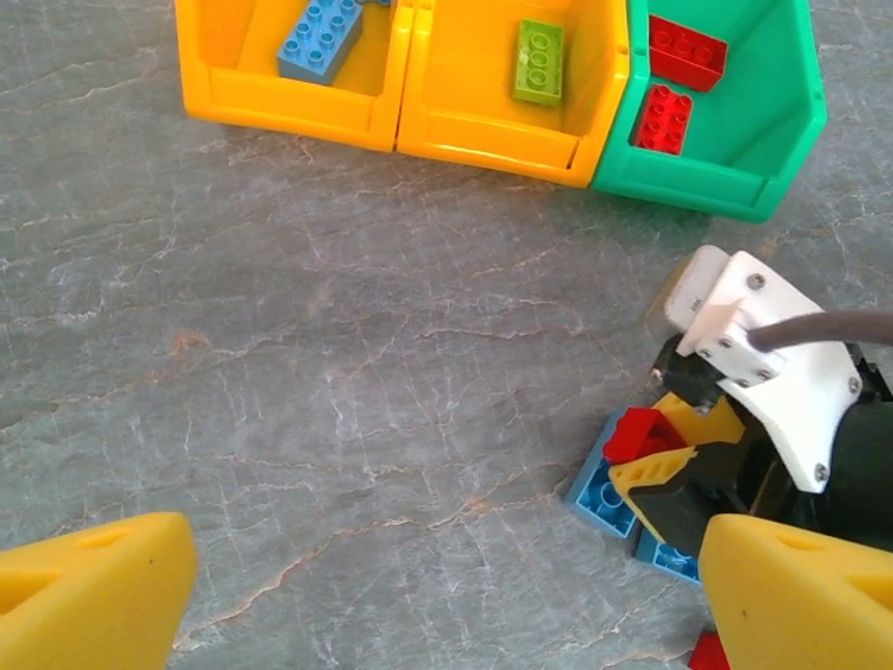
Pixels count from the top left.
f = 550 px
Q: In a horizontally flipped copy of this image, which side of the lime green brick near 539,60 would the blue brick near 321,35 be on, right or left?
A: right
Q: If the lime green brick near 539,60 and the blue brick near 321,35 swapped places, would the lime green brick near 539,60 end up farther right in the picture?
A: no
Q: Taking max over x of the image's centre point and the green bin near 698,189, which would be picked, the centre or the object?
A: the object
